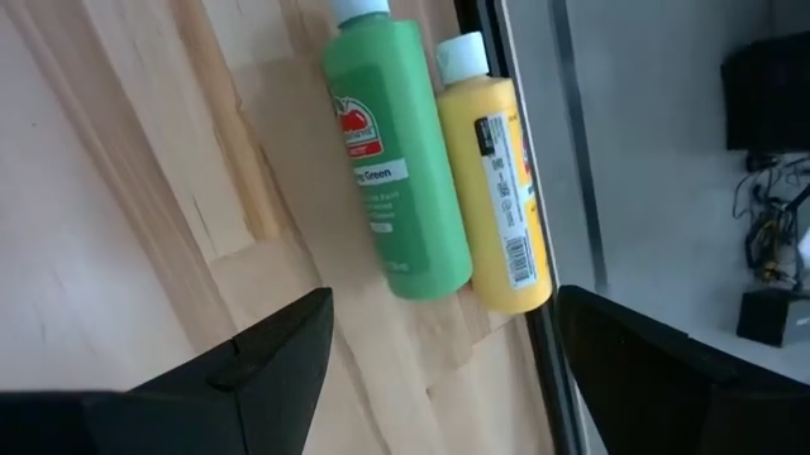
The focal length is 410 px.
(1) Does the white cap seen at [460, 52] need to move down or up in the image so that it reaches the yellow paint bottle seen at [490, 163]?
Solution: down
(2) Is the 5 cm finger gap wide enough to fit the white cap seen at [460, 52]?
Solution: yep
